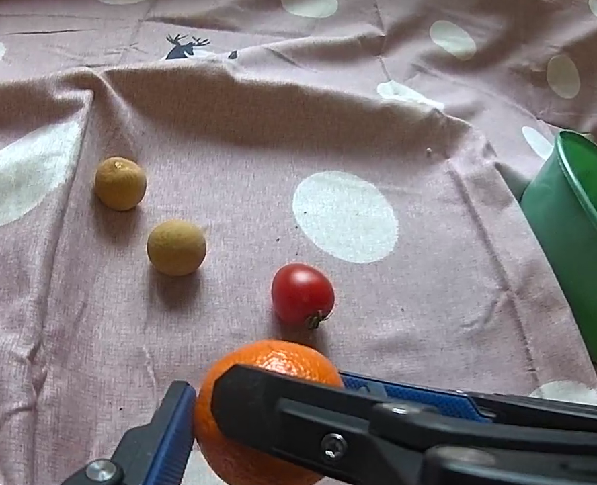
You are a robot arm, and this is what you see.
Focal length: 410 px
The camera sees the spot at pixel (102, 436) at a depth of 5.1 inches.
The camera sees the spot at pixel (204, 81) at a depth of 9.4 inches.
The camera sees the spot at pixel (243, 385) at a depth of 3.4 inches.
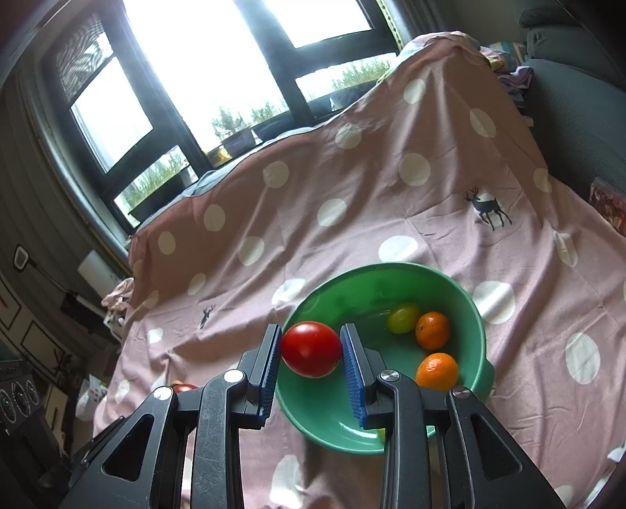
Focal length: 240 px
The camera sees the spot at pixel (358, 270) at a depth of 10.9 inches.
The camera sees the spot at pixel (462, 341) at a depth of 8.1 inches.
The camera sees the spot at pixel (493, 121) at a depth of 12.2 inches.
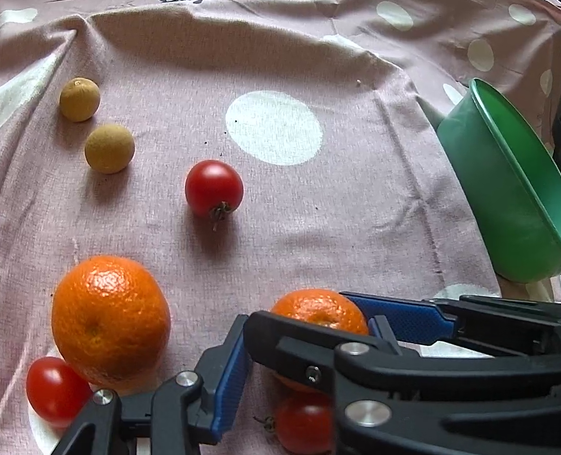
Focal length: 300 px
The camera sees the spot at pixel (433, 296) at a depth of 6.2 inches.
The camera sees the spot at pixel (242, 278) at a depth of 5.2 inches.
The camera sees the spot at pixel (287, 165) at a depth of 6.9 inches.
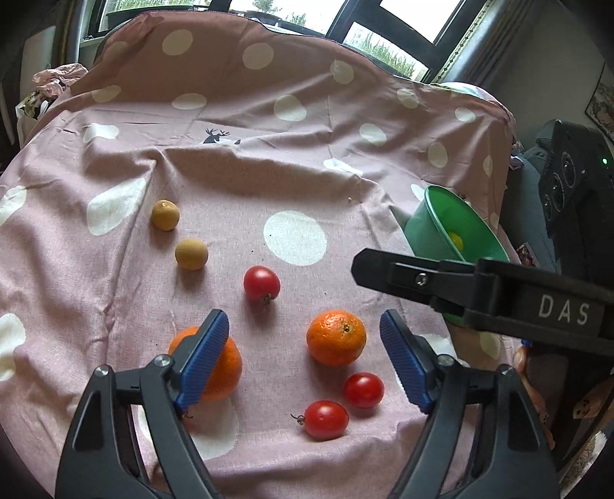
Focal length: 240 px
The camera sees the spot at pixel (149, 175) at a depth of 6.8 inches.
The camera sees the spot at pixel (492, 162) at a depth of 19.7 inches.
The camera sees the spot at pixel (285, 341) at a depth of 6.6 inches.
